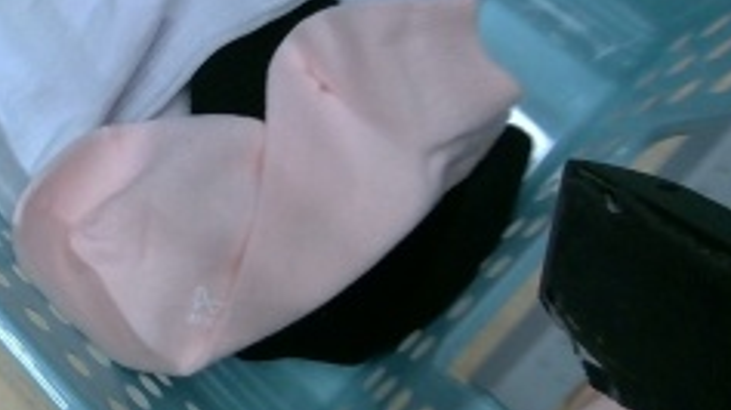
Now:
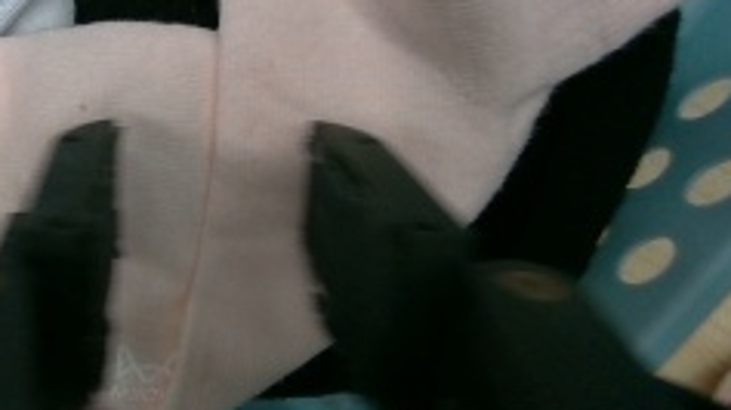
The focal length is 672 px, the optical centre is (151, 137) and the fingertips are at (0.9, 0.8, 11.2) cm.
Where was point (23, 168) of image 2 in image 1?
[155, 185]
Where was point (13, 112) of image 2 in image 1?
[152, 157]
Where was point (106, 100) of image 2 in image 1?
[202, 153]
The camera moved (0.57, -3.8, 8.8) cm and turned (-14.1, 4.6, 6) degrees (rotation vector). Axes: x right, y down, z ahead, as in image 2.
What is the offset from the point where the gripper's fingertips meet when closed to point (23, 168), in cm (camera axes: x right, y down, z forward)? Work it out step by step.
Same point in image 1: (155, 185)
Lens distortion: small
Without the rotation = (155, 185) rotated by (14.1, -4.6, -6) degrees = (97, 21)
Disparity in y = 21 - 168 = -147 px
Pixels from centre = 21 - 137 = -116 px
Depth = (focal length * move down - pixels from centre * move ahead) / disparity = (672 * (-3.8) - (-116) * 8.8) / (-147) = (-2553.6 - (-1020.8)) / (-147) = -1532.8 / (-147) = 10.4 cm
Right of the camera = (x - centre x) * depth / focal length = (23 - 151) * 10.4 / 672 = -2.0 cm
Down from the camera = (y - centre y) * depth / focal length = (168 - 137) * 10.4 / 672 = 0.5 cm
Offset = (right, down, depth) - fingertips = (-2.0, 0.5, 10.4) - (0.9, 0.8, 11.2) = (-2.9, -0.3, -0.8) cm
Between the fingers? maybe
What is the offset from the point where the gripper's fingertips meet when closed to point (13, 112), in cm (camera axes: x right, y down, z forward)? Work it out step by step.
Same point in image 1: (152, 157)
Lens distortion: small
Without the rotation = (152, 157) rotated by (14.1, -4.6, -6) degrees = (90, -8)
Disparity in y = -8 - 112 = -120 px
Pixels from centre = -8 - 137 = -145 px
Depth = (focal length * move down - pixels from centre * move ahead) / disparity = (672 * (-3.8) - (-145) * 8.8) / (-120) = (-2553.6 - (-1276)) / (-120) = -1277.6 / (-120) = 10.6 cm
Right of the camera = (x - centre x) * depth / focal length = (13 - 151) * 10.6 / 672 = -2.2 cm
Down from the camera = (y - centre y) * depth / focal length = (112 - 137) * 10.6 / 672 = -0.4 cm
Offset = (right, down, depth) - fingertips = (-2.2, -0.4, 10.6) - (0.9, 0.8, 11.2) = (-3.1, -1.2, -0.6) cm
Between the fingers? maybe
